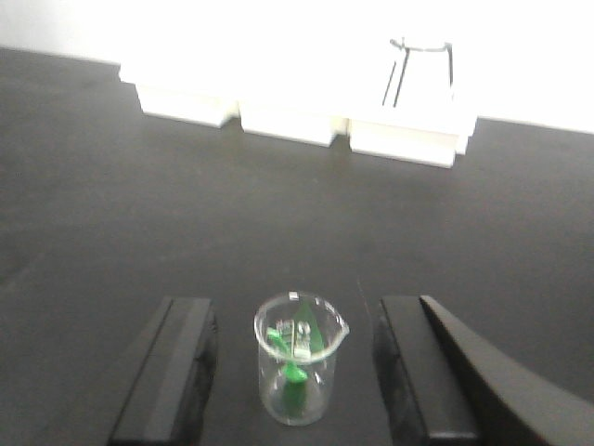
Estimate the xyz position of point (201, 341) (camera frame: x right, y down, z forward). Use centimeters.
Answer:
(-2.1, 2.9, 10.2)

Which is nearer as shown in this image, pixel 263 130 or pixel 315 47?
pixel 263 130

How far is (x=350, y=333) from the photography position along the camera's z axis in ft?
1.10

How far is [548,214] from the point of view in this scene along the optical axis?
490 mm

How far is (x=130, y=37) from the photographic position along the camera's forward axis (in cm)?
87.7

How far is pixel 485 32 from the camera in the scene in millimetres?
676

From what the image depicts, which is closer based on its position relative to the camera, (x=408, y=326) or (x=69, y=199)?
(x=408, y=326)

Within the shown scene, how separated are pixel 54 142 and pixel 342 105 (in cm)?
36.9

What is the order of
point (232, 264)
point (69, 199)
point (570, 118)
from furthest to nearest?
1. point (570, 118)
2. point (69, 199)
3. point (232, 264)

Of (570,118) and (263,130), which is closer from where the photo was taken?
(263,130)

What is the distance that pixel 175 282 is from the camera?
376mm

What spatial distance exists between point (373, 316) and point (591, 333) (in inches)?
6.35

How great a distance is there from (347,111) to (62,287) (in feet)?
1.19

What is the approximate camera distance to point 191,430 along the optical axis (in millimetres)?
90

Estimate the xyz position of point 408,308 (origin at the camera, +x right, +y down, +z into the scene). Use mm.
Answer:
(27, 24, 111)

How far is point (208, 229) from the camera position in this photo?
17.33 inches

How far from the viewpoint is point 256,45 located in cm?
78.7

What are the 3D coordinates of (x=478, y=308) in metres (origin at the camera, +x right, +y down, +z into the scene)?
(0.143, 0.078, 0.362)

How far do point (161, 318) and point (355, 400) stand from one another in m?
0.21

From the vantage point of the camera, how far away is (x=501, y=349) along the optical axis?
1.072 feet

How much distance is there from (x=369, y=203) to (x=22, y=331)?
0.33 meters

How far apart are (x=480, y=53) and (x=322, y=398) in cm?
59.4

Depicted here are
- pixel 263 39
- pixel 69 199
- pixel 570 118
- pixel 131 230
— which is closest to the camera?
pixel 131 230
